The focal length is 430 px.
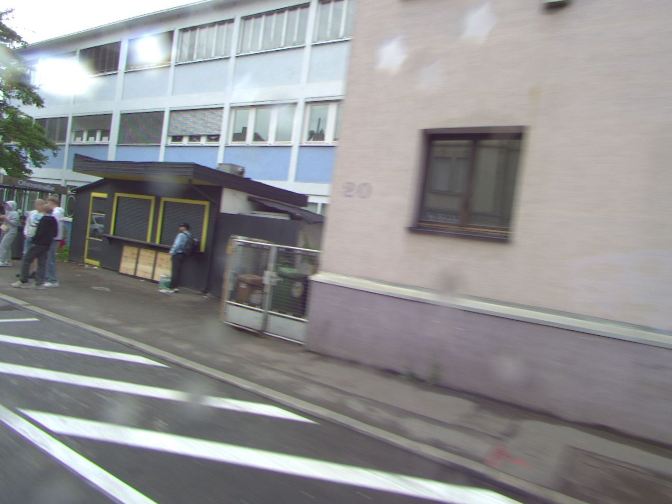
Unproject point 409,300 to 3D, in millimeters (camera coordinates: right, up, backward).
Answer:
(966, -617, -5647)

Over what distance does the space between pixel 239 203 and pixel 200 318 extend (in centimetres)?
394

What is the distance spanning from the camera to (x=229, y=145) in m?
17.1

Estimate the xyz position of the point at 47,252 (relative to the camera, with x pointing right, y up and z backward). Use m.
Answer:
(-5.93, -0.02, -9.41)

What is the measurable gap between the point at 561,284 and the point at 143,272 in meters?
11.0

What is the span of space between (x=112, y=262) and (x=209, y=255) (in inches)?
169

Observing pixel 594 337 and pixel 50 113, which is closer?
pixel 594 337

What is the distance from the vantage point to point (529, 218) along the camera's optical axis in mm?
5007

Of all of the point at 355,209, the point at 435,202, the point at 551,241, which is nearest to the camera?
the point at 551,241

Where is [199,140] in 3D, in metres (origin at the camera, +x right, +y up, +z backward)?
(-5.59, 4.44, -18.47)

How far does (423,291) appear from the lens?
5.66 m

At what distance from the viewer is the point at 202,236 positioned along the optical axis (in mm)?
11260

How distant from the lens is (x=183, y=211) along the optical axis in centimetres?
1189

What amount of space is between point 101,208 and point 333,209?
1225 cm

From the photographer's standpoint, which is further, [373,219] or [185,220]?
[185,220]

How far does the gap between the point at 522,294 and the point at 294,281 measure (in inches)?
181

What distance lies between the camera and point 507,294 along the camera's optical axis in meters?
5.08

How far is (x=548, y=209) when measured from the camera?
4.90 m

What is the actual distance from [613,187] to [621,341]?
1597mm

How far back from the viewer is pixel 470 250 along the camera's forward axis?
5.37 meters

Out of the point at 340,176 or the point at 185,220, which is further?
the point at 185,220

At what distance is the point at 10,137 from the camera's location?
20.0 metres

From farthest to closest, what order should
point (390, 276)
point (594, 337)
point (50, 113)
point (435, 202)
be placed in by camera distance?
point (50, 113)
point (435, 202)
point (390, 276)
point (594, 337)
